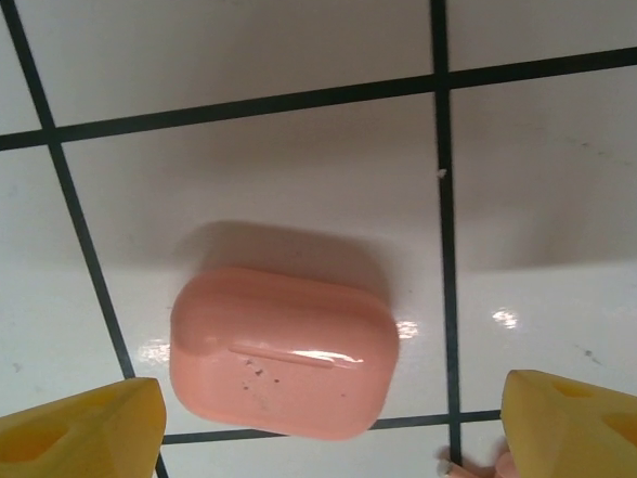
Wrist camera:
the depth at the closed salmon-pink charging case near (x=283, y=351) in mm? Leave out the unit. 107
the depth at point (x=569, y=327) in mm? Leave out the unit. 122
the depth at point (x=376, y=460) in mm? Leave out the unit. 141
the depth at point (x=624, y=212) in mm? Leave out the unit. 110
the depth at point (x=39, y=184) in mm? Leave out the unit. 115
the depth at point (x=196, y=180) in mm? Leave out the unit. 113
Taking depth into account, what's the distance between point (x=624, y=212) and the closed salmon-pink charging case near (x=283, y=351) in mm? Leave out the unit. 95
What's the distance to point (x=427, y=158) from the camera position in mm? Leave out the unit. 108
